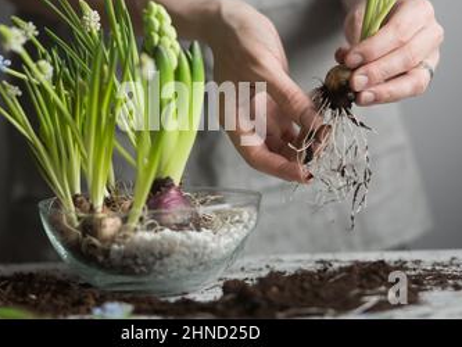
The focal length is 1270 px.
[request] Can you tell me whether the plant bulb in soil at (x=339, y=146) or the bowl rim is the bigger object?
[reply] bowl rim
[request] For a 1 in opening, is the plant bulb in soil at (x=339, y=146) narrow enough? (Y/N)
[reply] N
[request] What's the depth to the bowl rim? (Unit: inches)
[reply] 42.6
